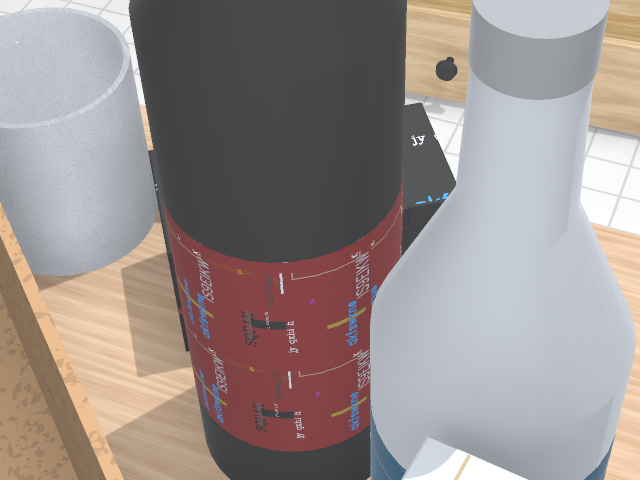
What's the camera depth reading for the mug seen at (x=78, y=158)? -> 57.3 cm
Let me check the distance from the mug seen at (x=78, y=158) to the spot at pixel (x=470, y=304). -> 30.1 cm
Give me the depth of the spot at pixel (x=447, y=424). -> 33.5 cm
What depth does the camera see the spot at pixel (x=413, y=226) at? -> 56.1 cm
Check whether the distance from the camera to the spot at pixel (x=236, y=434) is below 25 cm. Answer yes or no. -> No
